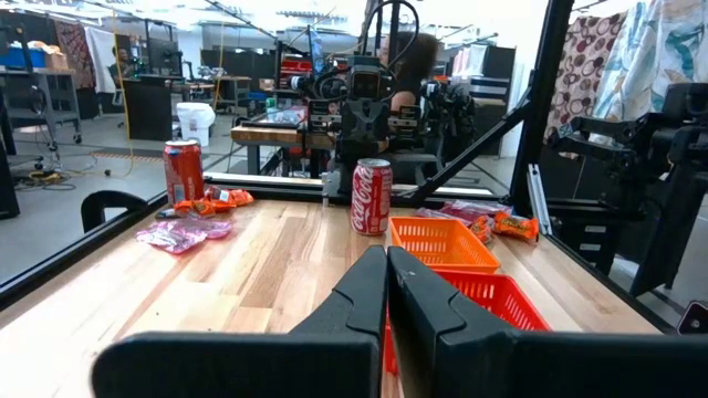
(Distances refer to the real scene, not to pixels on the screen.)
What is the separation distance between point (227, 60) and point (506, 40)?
3.775 meters

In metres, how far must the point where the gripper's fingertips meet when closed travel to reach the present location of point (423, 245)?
0.462

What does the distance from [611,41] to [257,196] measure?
3.339m

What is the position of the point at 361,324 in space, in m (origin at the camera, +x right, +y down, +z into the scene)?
(0.001, 0.021, 0.061)

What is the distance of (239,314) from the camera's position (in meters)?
0.395

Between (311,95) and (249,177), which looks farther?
(311,95)

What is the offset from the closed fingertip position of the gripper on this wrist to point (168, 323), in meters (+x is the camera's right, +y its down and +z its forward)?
(-0.206, 0.107, 0.261)

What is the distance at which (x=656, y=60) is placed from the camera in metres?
2.182

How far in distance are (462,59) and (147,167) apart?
12.909ft

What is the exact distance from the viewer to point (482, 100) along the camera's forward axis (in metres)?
4.003

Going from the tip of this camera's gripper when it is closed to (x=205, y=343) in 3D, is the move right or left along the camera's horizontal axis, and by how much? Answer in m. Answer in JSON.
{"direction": "left", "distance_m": 0.025}

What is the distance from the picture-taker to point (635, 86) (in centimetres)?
229.9

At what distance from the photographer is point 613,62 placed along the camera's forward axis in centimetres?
265.4

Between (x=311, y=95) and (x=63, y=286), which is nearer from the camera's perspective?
(x=63, y=286)

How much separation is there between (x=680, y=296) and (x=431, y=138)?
193.2 centimetres

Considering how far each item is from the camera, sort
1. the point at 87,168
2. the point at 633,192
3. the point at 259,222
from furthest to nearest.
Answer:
the point at 87,168
the point at 633,192
the point at 259,222

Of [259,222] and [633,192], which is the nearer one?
[259,222]

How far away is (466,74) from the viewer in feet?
14.270

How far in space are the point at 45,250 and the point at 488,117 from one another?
4040 millimetres

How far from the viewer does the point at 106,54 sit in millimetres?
4830

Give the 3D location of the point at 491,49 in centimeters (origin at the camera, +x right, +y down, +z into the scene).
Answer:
(163.0, -184.0, 428.7)

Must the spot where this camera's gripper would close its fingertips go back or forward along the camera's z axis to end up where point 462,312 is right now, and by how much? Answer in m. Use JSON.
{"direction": "back", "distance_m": 0.044}

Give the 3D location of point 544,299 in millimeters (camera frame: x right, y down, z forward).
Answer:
(246, 127, 465)

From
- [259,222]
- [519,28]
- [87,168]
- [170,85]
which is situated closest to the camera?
[259,222]

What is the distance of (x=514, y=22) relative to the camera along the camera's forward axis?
14.218 ft

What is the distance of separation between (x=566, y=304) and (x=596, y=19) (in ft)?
11.489

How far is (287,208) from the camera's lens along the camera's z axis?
0.723 metres
